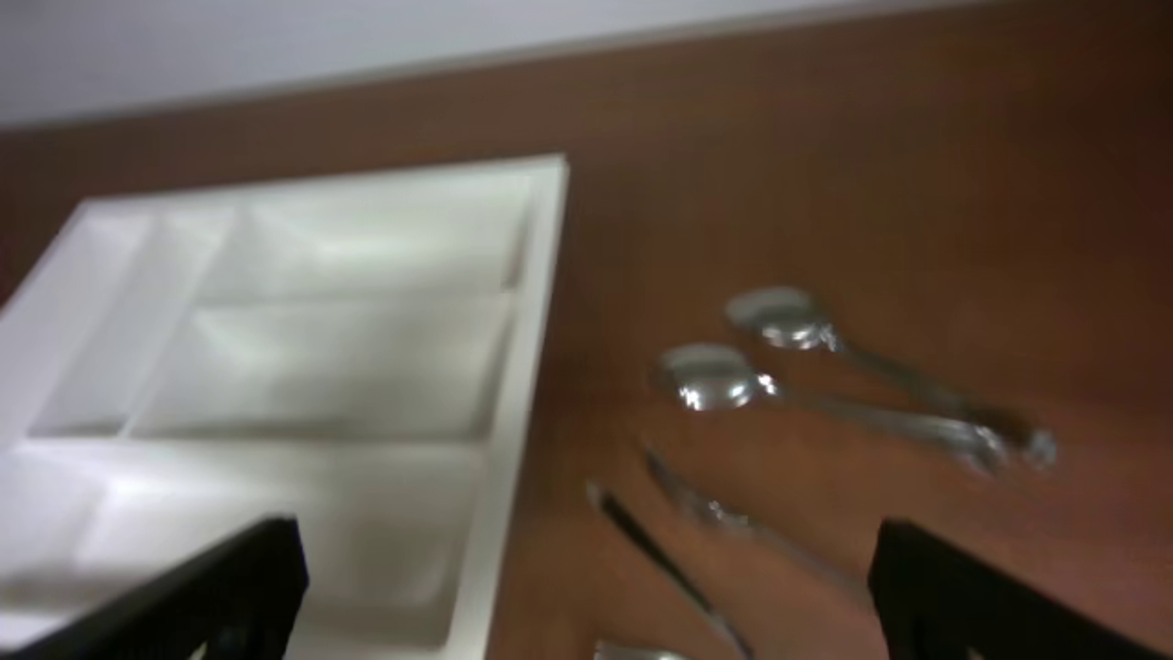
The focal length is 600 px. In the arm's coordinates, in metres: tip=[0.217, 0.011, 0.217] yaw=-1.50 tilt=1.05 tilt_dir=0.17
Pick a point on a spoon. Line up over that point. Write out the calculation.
Spoon: at (776, 312)
Where the gripper would land: below the image
Gap right in the image ≈ 0.085 m
Gap up in the image ≈ 0.201 m
Image right, in the arm's axes = (cos(yaw), sin(yaw)) = (cos(-1.50), sin(-1.50)) = (0.071, -0.997)
Image up, in the arm's axes = (-sin(yaw), cos(yaw)) = (0.997, 0.071)
Move = gap right × image right + gap up × image up = 0.085 × (0.071, -0.997) + 0.201 × (0.997, 0.071) = (0.206, -0.070) m
New position = tip + move = (0.217, 0.011) + (0.206, -0.070) = (0.423, -0.059) m
Length of the move = √(0.206² + (-0.070)²) = 0.218 m
Lined up already (within 0.02 m)? 0.218 ≥ 0.02, so no
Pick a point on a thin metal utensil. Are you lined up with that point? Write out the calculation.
Thin metal utensil: at (600, 497)
Where the gripper would land: below the image
Gap right in the image ≈ -0.030 m
Gap up in the image ≈ 0.089 m
Image right, in the arm's axes = (cos(yaw), sin(yaw)) = (cos(-1.50), sin(-1.50)) = (0.071, -0.997)
Image up, in the arm's axes = (-sin(yaw), cos(yaw)) = (0.997, 0.071)
Move = gap right × image right + gap up × image up = -0.030 × (0.071, -0.997) + 0.089 × (0.997, 0.071) = (0.087, 0.036) m
New position = tip + move = (0.217, 0.011) + (0.087, 0.036) = (0.304, 0.047) m
Length of the move = √(0.087² + 0.036²) = 0.094 m
Lined up (within 0.02 m)? 0.094 ≥ 0.02, so no
